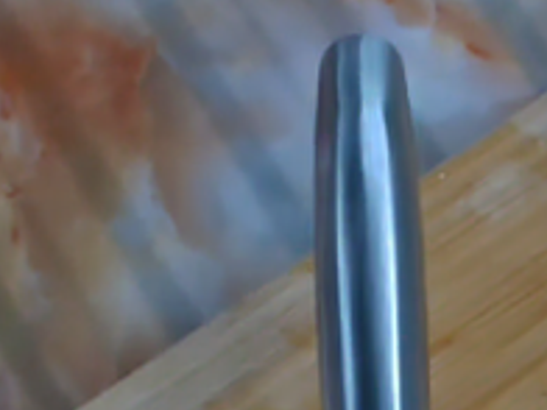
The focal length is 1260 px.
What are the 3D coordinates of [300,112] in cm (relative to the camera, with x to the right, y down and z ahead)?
(0.7, -2.5, 35.0)

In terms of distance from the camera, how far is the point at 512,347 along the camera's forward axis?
1.024 feet

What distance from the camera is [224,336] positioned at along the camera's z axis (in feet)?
1.06

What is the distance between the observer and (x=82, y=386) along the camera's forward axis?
34.2cm

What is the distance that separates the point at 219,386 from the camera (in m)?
0.32

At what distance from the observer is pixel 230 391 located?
1.049 feet

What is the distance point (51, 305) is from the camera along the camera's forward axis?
34.8cm

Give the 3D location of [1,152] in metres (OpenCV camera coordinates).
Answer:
(-0.075, -0.014, 0.359)

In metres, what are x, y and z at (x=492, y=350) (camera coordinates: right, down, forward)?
(0.055, 0.036, 0.313)

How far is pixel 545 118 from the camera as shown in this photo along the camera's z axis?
324 millimetres

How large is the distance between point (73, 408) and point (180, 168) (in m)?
0.07

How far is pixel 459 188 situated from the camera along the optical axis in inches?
12.71

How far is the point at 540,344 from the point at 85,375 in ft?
0.40

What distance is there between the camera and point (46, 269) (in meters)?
0.35
